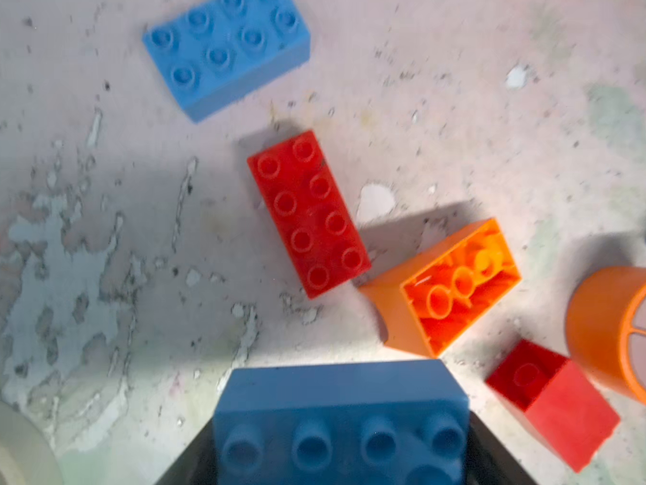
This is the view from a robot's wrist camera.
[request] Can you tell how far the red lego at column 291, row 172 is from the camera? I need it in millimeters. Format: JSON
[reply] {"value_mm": 138}
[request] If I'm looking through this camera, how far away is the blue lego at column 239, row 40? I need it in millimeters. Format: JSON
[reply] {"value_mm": 136}
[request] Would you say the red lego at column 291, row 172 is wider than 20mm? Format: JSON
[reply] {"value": true}
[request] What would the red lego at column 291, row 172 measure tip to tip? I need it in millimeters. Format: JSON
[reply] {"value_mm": 62}
